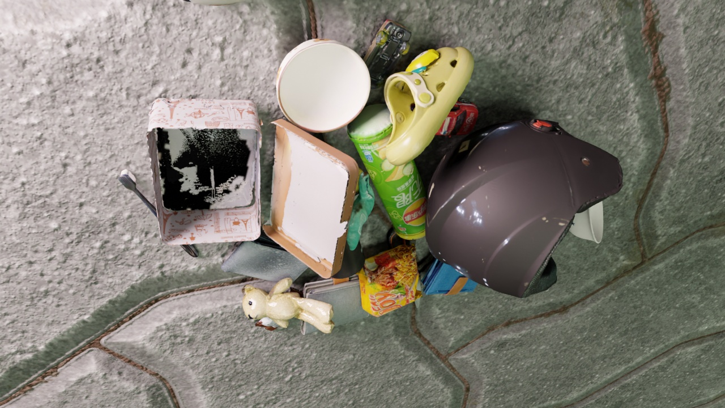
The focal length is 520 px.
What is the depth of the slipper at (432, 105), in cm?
64.0
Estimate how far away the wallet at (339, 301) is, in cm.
90.4
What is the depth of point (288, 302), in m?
0.799
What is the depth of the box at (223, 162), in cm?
65.0
